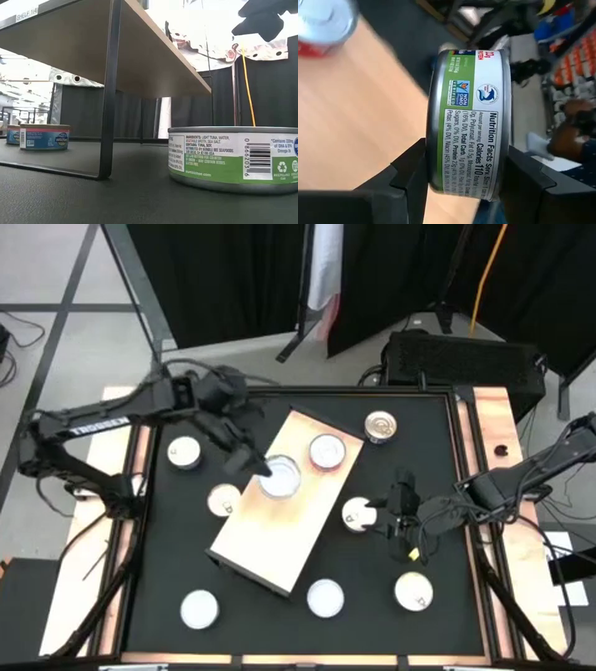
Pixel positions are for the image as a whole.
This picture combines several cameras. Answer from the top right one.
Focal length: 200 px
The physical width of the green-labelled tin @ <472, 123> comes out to 3.3 cm.
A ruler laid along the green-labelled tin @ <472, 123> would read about 6.8 cm.
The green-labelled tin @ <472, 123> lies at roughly 8.1 cm from the camera.
